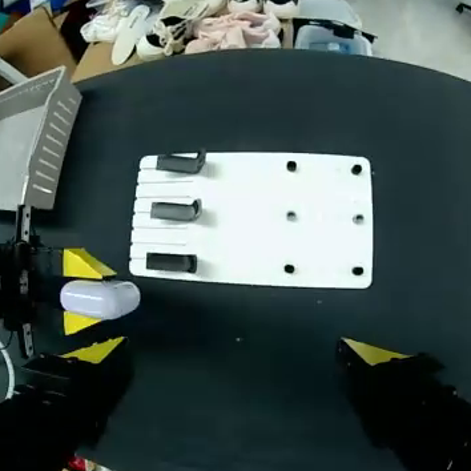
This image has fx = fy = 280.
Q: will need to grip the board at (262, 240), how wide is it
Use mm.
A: Probably around 161 millimetres.
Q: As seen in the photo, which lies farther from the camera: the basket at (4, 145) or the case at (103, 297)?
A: the basket
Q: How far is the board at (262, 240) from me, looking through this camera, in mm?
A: 324 millimetres, roughly.
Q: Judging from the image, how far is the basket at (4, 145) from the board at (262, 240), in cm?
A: Just about 59.2 centimetres.
